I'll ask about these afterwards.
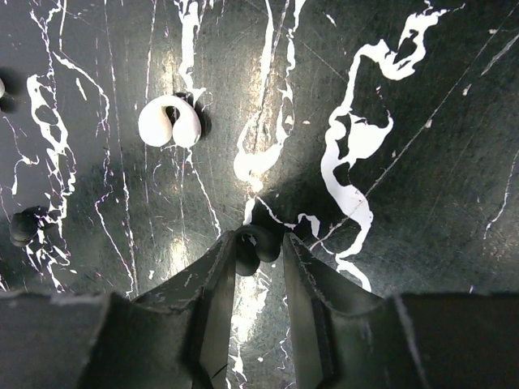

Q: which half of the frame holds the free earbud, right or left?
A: left
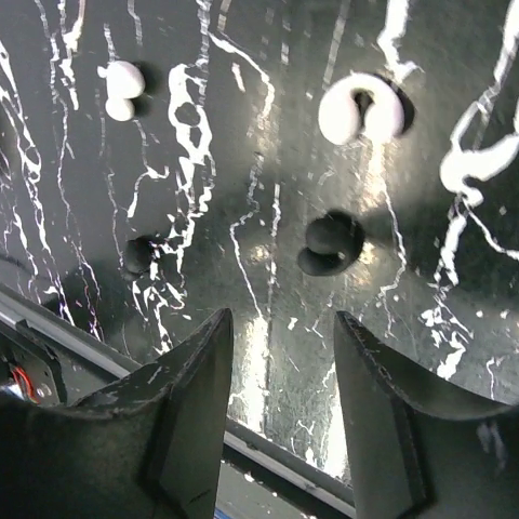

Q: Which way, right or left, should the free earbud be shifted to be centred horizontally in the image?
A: left
